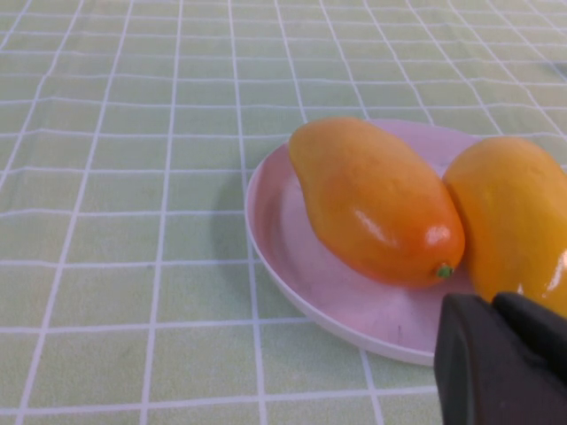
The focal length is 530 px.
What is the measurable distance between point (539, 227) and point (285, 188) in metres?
0.151

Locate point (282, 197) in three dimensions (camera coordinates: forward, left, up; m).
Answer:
(0.326, -0.001, 0.013)

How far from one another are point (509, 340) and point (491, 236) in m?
0.161

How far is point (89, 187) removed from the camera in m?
0.327

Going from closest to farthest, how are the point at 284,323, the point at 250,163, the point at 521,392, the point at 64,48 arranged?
1. the point at 521,392
2. the point at 284,323
3. the point at 250,163
4. the point at 64,48

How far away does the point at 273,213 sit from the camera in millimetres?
313

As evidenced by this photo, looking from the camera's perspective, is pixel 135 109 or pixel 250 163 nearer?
pixel 250 163

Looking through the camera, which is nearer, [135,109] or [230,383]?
[230,383]

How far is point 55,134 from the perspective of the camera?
1.200 feet

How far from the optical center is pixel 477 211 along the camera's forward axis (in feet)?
0.832

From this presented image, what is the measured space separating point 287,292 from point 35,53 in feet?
1.091

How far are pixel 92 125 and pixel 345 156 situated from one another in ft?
0.665

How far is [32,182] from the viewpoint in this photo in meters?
0.327

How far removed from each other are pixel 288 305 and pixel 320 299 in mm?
16

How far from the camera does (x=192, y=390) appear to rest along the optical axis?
0.232m

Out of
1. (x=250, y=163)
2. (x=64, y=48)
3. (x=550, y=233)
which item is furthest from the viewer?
(x=64, y=48)

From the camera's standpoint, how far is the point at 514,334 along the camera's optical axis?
0.092 metres

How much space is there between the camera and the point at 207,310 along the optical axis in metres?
0.264

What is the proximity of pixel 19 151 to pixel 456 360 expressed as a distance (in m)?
0.328

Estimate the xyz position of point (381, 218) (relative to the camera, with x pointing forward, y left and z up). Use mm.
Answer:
(236, -45, 1)

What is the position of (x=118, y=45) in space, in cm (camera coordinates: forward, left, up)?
(46.9, 14.1, 15.2)

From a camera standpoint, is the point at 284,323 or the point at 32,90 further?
the point at 32,90

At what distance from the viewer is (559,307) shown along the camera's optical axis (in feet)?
0.718
